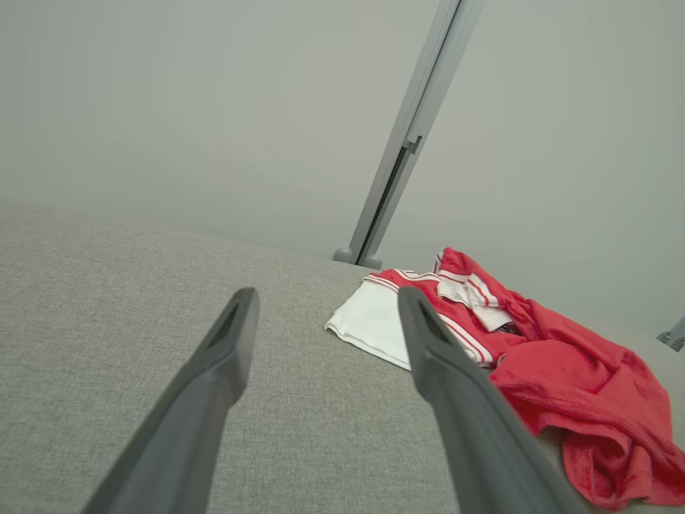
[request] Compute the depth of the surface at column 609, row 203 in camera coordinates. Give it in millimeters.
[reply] 785 millimetres
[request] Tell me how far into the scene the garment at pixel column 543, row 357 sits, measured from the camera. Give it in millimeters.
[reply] 288 millimetres
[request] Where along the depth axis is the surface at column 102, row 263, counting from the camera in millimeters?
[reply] 285 millimetres
